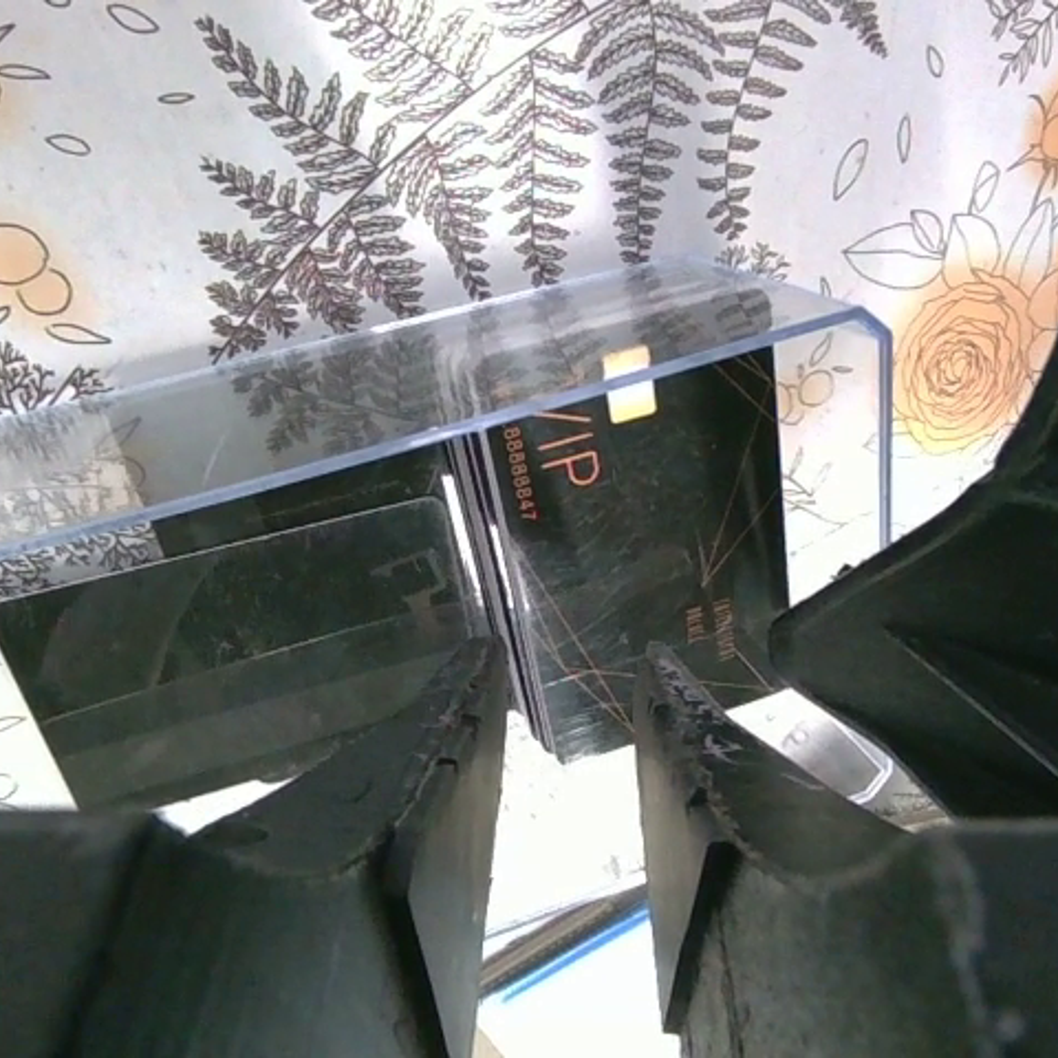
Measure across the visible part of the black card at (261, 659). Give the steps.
Physical size ≈ 8.5 cm
Opposite edges: (33, 717), (469, 608)
Size in the image = √((469 − 33)² + (717 − 608)²) = 449 px
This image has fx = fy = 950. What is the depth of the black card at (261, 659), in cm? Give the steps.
Depth = focal length × physical size ÷ size in the image = 950 × 8.5 ÷ 449 = 18.0 cm
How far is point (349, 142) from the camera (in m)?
0.161
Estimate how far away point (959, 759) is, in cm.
14.6
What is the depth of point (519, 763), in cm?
22.8
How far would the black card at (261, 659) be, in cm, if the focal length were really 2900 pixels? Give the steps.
Depth = focal length × physical size ÷ size in the image = 2900 × 8.5 ÷ 449 = 54.9 cm
